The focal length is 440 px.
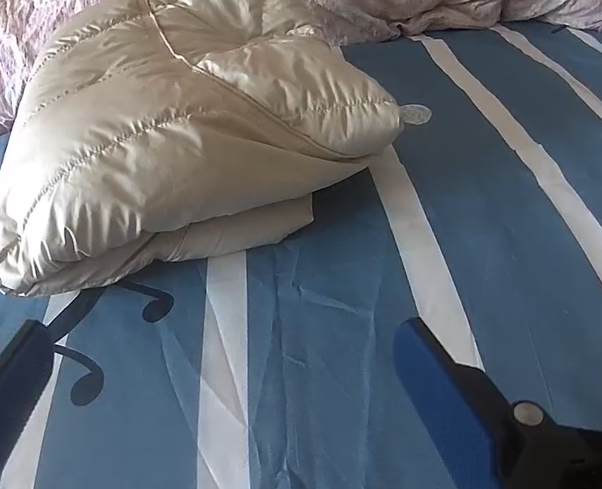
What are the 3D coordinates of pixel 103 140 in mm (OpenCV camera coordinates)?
(-119, -63, 238)

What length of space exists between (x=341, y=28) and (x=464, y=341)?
0.42m

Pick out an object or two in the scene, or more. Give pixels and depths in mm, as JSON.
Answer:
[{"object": "sheet", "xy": [544, 206], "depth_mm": 295}]

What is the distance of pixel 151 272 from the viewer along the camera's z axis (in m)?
0.31

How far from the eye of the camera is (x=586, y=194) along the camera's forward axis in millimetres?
295

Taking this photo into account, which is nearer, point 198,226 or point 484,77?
point 198,226

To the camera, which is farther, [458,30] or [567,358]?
[458,30]

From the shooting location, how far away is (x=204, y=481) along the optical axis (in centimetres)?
20.0

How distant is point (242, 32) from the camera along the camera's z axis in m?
0.35

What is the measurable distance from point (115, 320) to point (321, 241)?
155mm

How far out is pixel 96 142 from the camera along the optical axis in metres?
0.24

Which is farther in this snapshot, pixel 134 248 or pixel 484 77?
pixel 484 77

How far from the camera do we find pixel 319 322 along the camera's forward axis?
262 mm

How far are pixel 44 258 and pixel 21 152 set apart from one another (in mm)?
93

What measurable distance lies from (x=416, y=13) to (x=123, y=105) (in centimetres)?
44.2

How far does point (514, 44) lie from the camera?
0.48m

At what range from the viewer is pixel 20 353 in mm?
85

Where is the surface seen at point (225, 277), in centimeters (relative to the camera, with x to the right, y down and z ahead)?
(-5.2, 2.3, 29.6)
